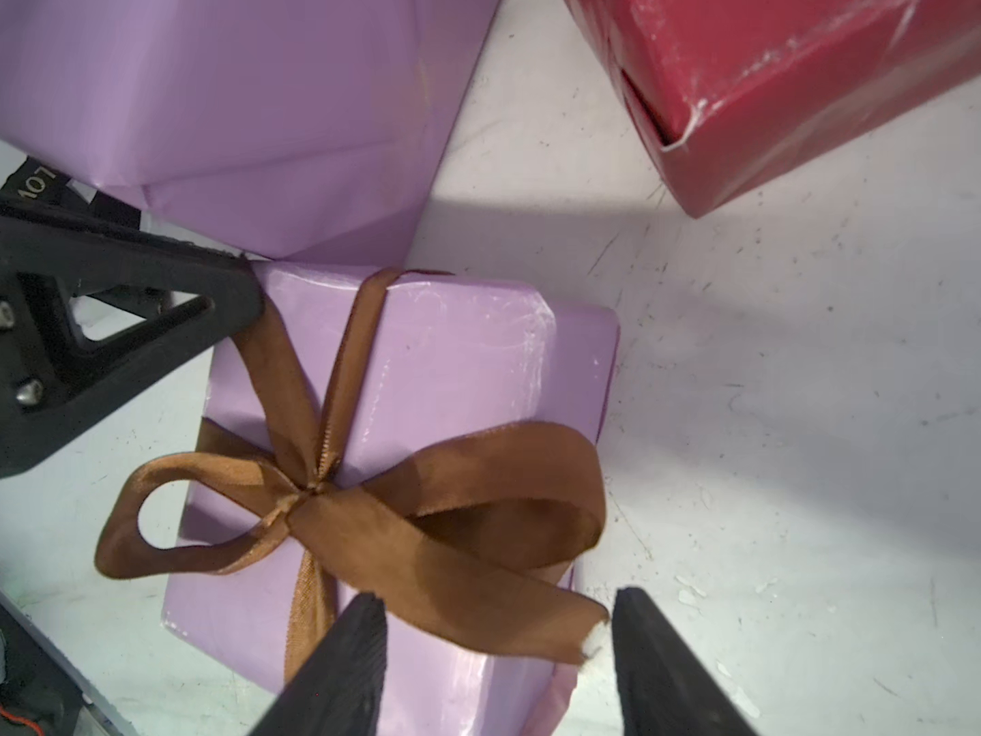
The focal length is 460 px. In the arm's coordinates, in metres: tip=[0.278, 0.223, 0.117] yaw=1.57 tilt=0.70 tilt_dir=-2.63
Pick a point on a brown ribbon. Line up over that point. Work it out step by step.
Brown ribbon: pixel (458, 535)
Where the gripper would land: (527, 584)
Gap right in the image ≈ -0.020 m
Gap up in the image ≈ 0.009 m
Image right, in the arm's axes = (cos(yaw), sin(yaw)) = (cos(1.57), sin(1.57)) = (0.001, 1.000)
Image up, in the arm's axes = (-sin(yaw), cos(yaw)) = (-1.000, 0.001)
Move = gap right × image right + gap up × image up = -0.020 × (0.001, 1.000) + 0.009 × (-1.000, 0.001) = (-0.009, -0.020) m
Goal = tip + move = (0.278, 0.223) + (-0.009, -0.020) = (0.269, 0.203) m
Length of the move = √((-0.009)² + (-0.020)²) = 0.022 m
Lined up before the move (within 0.02 m)? 0.022 ≥ 0.02, so no
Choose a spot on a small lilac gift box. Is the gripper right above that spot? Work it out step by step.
Small lilac gift box: pixel (485, 356)
Where the gripper would land: (527, 584)
Gap right in the image ≈ -0.013 m
Gap up in the image ≈ 0.054 m
Image right, in the arm's axes = (cos(yaw), sin(yaw)) = (cos(1.57), sin(1.57)) = (0.001, 1.000)
Image up, in the arm's axes = (-sin(yaw), cos(yaw)) = (-1.000, 0.001)
Move = gap right × image right + gap up × image up = -0.013 × (0.001, 1.000) + 0.054 × (-1.000, 0.001) = (-0.054, -0.013) m
Goal = tip + move = (0.278, 0.223) + (-0.054, -0.013) = (0.224, 0.210) m
Length of the move = √((-0.054)² + (-0.013)²) = 0.056 m
Lined up (within 0.02 m)? 0.056 ≥ 0.02, so no
